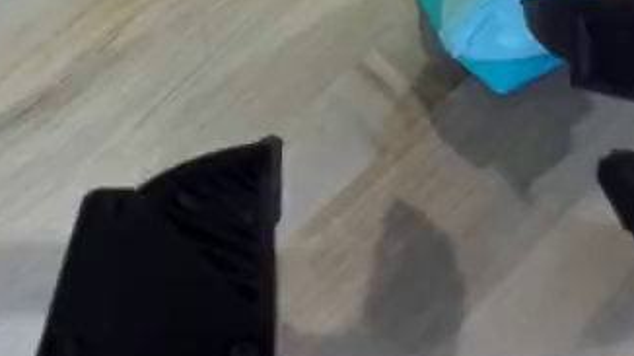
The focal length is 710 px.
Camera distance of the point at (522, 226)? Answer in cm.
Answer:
39 centimetres
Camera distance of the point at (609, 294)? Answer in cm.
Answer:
39 centimetres
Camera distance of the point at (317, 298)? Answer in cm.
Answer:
35 centimetres
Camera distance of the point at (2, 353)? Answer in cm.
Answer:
32 centimetres
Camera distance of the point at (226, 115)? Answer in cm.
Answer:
36 centimetres
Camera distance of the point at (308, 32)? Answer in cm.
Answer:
38 centimetres
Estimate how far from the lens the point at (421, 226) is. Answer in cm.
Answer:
37 centimetres
